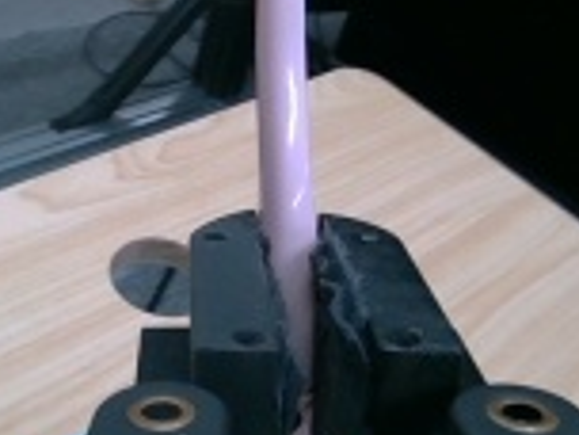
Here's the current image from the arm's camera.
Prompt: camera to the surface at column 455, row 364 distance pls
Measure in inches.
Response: 3.0

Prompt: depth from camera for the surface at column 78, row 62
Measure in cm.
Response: 171.0

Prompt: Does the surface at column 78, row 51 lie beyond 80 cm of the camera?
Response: Yes.

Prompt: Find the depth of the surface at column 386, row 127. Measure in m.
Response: 0.549

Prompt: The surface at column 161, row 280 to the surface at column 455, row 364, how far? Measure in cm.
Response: 33.6

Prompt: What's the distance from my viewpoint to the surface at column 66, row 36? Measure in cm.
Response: 177.1

